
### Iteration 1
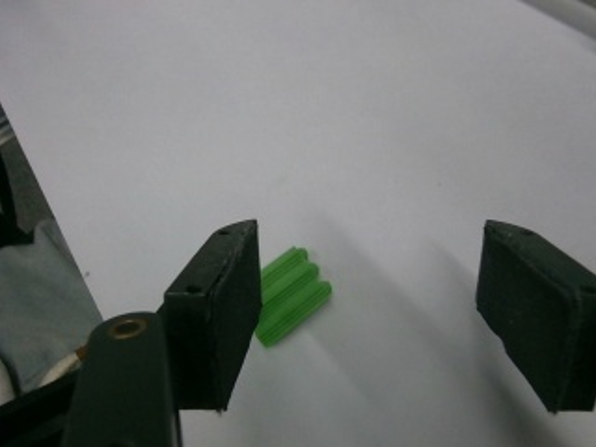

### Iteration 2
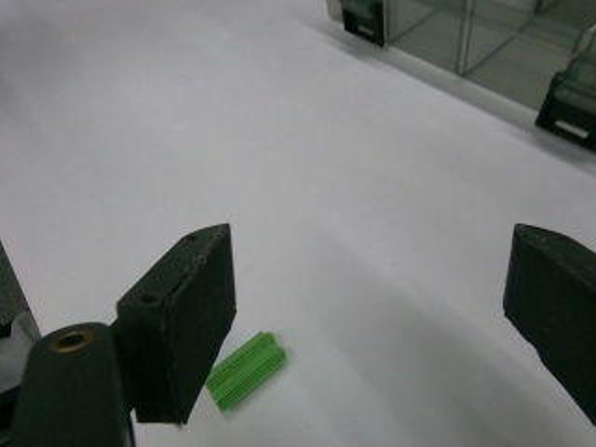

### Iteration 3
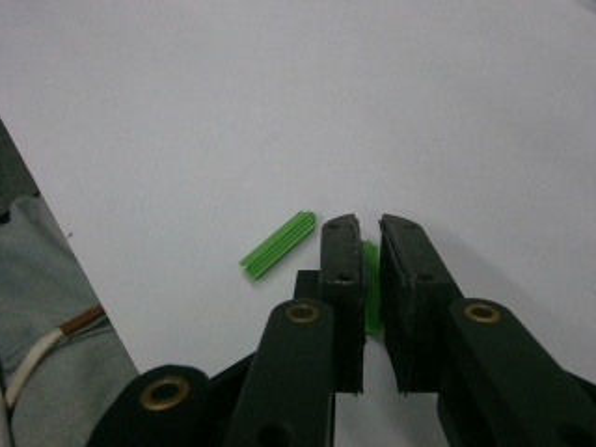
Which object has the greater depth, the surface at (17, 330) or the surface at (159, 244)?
the surface at (17, 330)
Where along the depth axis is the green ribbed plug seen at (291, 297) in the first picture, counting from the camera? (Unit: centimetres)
11.9 cm
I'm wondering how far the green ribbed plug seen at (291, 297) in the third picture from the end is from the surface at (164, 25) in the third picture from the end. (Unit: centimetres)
14.9 cm
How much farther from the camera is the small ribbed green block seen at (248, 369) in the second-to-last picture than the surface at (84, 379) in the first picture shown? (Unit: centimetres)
7.2 cm
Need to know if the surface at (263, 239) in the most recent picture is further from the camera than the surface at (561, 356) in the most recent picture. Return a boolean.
true
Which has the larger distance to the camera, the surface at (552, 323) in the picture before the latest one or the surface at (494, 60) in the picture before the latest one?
the surface at (494, 60) in the picture before the latest one
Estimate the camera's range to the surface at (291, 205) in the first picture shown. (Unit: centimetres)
13.6 cm
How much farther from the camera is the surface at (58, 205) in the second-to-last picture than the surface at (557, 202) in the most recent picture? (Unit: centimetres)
8.7 cm
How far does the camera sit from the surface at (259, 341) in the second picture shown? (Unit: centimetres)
13.2 cm
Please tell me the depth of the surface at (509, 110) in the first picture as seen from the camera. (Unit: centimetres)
13.5 cm
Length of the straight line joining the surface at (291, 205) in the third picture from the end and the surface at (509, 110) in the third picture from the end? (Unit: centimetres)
8.3 cm
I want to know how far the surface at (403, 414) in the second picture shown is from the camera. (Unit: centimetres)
11.5 cm
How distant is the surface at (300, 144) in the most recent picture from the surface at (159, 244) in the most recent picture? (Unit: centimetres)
5.5 cm
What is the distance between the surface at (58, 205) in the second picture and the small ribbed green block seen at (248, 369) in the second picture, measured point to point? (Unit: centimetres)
12.9 cm
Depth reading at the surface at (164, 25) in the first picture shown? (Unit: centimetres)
19.4 cm
